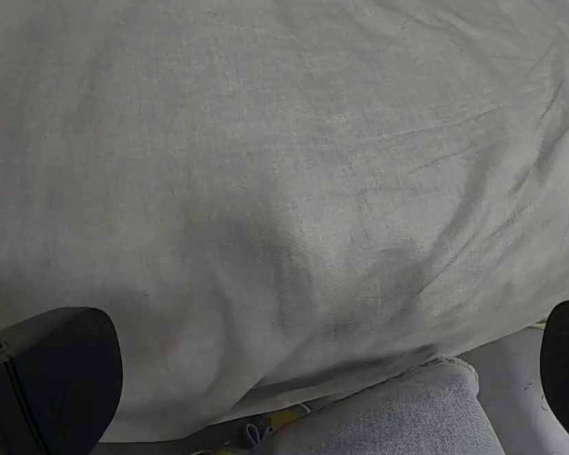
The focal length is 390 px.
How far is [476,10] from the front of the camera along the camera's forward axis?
280mm

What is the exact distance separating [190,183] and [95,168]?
0.041m

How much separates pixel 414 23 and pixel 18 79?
26.0 centimetres

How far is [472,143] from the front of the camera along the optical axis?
0.198m

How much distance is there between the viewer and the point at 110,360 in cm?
9.3

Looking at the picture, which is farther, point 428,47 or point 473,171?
point 428,47

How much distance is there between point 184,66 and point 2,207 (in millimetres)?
113

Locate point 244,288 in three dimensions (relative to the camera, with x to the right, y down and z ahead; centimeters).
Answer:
(-1.6, 2.5, 15.6)

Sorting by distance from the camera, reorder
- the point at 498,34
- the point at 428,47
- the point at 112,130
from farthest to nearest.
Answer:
the point at 498,34 → the point at 428,47 → the point at 112,130

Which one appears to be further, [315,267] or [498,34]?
[498,34]

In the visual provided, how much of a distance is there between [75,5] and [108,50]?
0.177 feet

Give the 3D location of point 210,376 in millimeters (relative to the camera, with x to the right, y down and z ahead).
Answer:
(-32, 65, 163)

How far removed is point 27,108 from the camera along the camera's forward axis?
156 millimetres

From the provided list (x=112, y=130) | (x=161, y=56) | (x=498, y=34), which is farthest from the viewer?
(x=498, y=34)

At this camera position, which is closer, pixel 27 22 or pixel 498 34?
pixel 27 22

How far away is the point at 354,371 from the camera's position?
8.11 inches

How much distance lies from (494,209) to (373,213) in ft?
0.230

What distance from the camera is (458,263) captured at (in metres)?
0.181

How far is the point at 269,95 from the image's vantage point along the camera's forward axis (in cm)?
18.8

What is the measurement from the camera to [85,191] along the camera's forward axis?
147 mm

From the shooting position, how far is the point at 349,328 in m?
0.175

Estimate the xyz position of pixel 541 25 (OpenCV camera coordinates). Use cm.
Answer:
(25.4, -18.6, 29.1)

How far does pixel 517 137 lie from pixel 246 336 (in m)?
0.189
